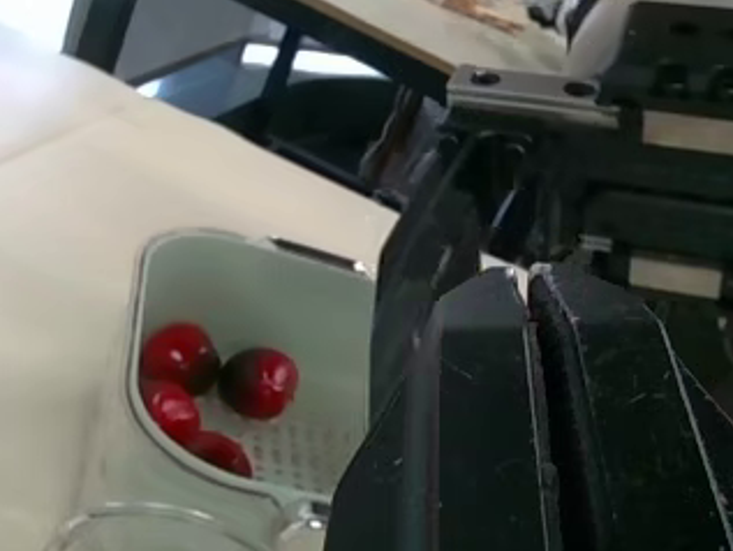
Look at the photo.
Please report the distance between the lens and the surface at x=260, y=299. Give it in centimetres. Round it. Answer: Its depth is about 40 centimetres.
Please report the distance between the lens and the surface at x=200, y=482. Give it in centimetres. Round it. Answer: Its depth is about 26 centimetres.
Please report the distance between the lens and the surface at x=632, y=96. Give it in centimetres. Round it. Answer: Its depth is about 15 centimetres.
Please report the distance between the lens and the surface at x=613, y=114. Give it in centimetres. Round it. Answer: Its depth is about 15 centimetres.
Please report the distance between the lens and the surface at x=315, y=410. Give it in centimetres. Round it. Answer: Its depth is about 40 centimetres.
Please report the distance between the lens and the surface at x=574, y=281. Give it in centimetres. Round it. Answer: Its depth is about 8 centimetres.
